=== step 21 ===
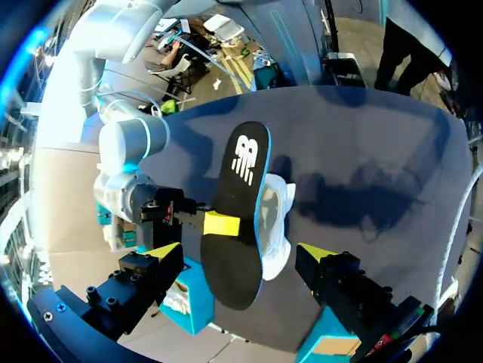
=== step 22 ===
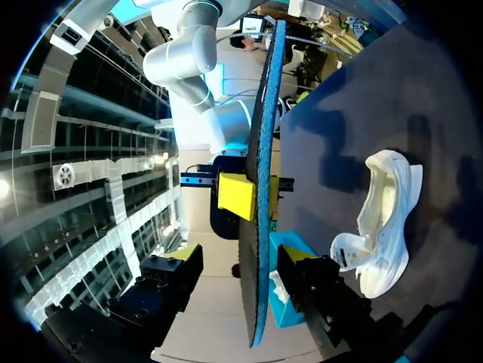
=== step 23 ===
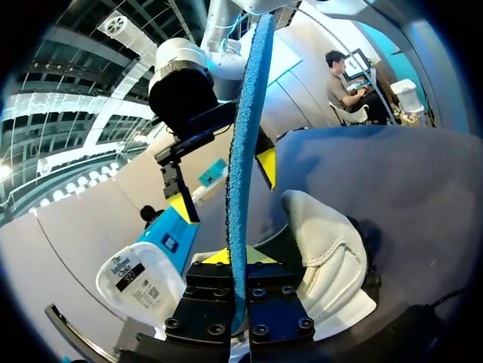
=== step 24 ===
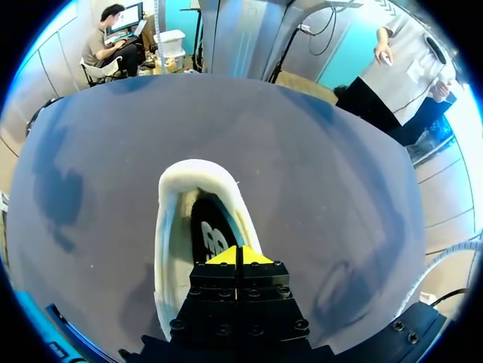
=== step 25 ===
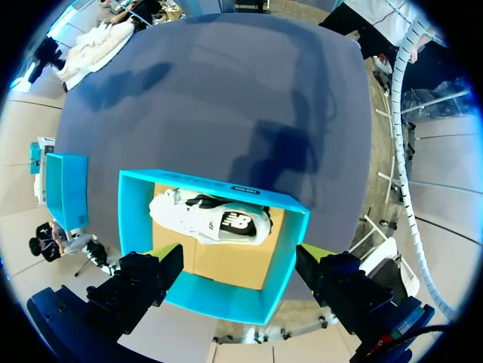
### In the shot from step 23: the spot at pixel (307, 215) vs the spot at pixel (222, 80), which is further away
spot at pixel (222, 80)

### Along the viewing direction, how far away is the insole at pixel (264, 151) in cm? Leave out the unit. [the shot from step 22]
6.7

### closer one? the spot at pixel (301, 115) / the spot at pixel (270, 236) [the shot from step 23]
spot at pixel (270, 236)

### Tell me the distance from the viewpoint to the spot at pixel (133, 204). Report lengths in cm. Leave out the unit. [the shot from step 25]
31.6

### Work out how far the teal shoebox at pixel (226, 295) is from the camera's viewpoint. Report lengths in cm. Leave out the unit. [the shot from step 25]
35.8

